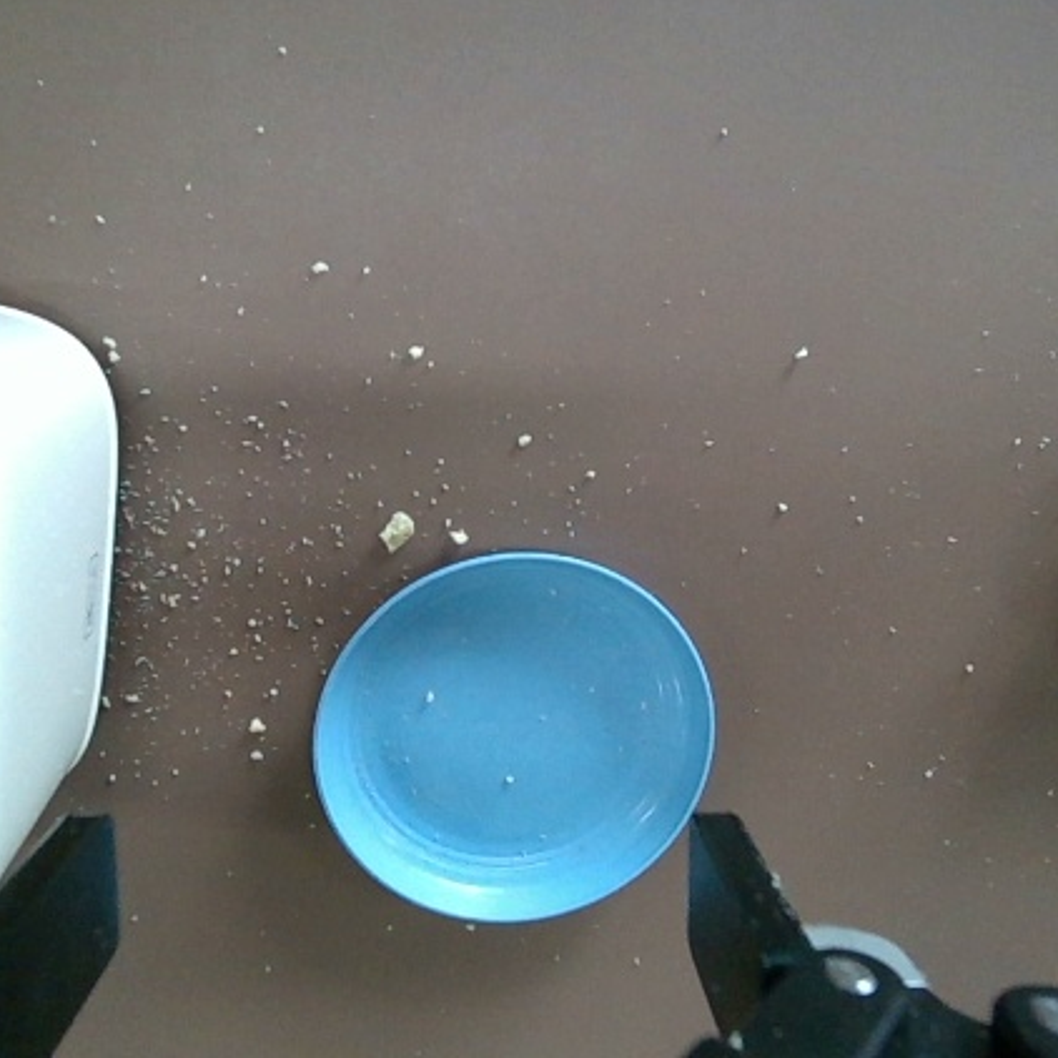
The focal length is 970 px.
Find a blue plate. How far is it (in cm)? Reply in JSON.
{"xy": [517, 720], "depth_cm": 49.2}
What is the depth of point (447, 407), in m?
0.460
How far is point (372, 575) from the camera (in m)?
0.474
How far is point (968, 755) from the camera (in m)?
0.531
